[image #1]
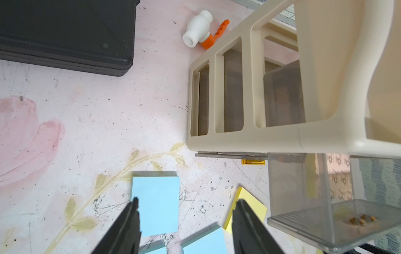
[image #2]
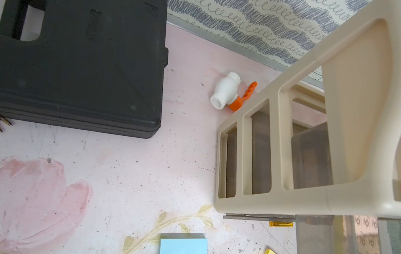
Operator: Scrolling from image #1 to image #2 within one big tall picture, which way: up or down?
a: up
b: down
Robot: a
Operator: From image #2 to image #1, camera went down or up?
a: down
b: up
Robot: a
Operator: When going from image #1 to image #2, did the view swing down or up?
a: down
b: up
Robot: b
